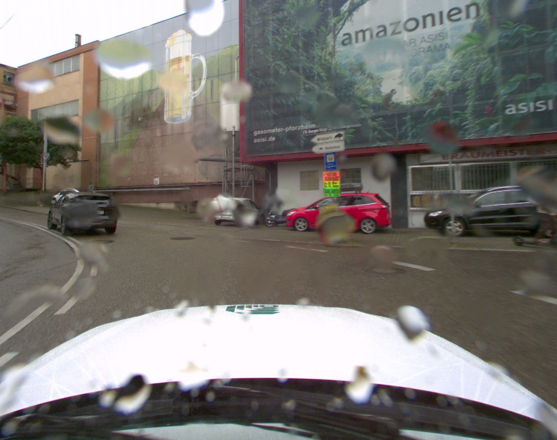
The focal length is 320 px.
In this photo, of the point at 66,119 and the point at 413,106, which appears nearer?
the point at 413,106

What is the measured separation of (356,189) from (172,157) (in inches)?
793

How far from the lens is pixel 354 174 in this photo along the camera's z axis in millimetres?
15649

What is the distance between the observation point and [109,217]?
11012mm

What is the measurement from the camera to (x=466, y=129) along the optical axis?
508 inches

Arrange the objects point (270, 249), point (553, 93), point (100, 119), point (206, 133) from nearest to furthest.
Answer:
point (270, 249)
point (553, 93)
point (206, 133)
point (100, 119)

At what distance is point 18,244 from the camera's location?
874 centimetres

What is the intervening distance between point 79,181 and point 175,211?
14604 mm

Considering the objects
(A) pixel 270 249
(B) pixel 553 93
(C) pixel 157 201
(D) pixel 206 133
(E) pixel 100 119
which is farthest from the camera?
(E) pixel 100 119

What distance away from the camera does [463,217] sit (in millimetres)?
12156

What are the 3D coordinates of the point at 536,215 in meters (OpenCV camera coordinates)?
(6.93, -0.19, 9.53)

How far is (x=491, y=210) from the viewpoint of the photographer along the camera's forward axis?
11.6 m

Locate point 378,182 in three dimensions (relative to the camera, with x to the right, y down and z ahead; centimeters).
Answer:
(450, -177, 1527)

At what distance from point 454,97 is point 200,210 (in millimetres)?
20414

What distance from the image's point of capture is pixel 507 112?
12.4m

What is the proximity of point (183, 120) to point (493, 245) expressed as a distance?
82.8 feet

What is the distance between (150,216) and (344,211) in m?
14.1

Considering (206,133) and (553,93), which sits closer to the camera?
(553,93)

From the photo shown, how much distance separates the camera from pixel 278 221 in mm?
16334

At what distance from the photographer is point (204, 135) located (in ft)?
88.7

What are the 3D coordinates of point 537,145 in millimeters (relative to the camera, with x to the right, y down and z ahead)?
(9776, -2848, 13026)

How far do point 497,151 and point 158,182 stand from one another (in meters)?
25.5

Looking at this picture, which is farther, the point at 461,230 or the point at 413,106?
the point at 413,106
